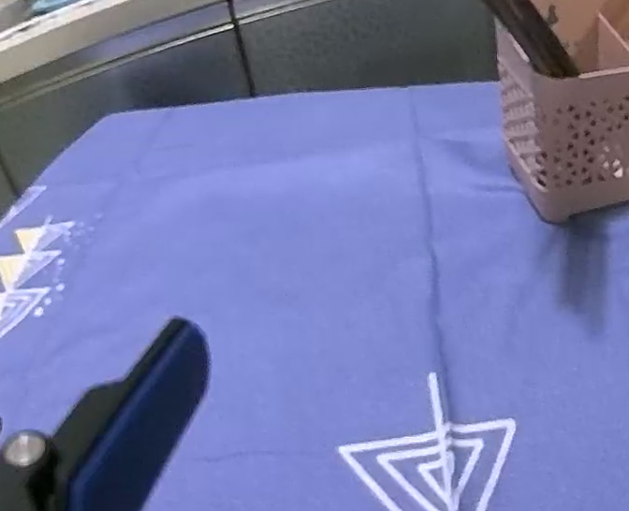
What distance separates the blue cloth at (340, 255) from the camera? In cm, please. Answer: About 36.8 cm.
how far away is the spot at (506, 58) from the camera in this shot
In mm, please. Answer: About 329 mm.
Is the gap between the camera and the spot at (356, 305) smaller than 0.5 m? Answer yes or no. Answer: Yes.
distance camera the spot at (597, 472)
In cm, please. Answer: About 22.5 cm.
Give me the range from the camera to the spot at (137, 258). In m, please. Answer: About 0.412 m.
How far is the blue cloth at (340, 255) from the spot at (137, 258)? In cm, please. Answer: About 15.4 cm.
